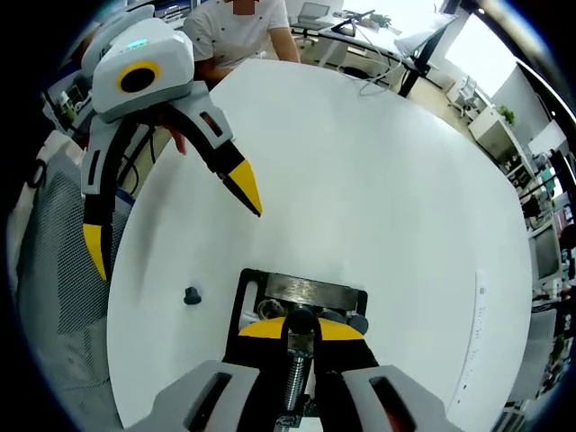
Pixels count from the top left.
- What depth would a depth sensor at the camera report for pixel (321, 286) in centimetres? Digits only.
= 15.7
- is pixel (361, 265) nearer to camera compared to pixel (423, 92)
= Yes.
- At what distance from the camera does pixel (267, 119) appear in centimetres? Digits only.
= 26.9
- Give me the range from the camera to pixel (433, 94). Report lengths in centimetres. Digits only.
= 216.8
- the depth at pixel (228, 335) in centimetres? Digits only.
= 16.5
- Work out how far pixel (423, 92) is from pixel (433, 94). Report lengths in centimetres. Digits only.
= 40.9
